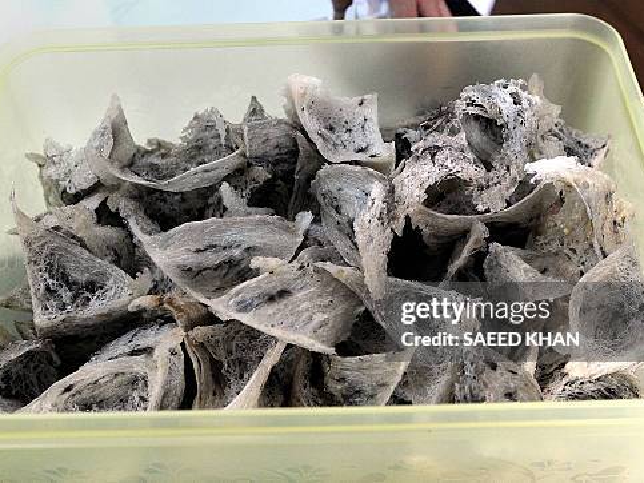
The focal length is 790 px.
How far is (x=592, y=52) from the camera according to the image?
20.6 inches

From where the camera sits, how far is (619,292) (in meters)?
0.36

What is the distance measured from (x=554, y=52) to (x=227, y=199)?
0.26 meters

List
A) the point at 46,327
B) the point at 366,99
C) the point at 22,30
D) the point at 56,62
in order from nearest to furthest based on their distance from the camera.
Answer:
the point at 46,327, the point at 366,99, the point at 56,62, the point at 22,30

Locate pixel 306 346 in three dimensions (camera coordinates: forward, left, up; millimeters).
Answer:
(351, 7, -47)

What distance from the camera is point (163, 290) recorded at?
395mm

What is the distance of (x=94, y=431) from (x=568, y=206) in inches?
9.9

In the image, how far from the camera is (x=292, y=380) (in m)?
0.37

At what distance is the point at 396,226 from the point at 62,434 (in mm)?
180

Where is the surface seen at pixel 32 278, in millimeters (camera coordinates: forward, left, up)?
(397, 147, -19)

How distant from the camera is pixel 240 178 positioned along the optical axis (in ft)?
1.47

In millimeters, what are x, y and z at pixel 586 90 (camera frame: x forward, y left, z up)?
(531, -178, 102)

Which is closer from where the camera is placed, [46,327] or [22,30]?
[46,327]

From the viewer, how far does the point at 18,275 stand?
47 centimetres

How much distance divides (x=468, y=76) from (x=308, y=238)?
0.21 metres

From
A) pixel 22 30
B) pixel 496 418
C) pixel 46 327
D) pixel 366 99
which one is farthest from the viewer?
pixel 22 30

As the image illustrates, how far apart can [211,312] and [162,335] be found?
3 cm

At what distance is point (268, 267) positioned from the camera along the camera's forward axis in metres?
0.35

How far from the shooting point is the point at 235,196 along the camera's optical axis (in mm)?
429

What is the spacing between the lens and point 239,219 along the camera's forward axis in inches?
15.3

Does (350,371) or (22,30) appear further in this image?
(22,30)

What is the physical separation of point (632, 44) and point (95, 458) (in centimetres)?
68
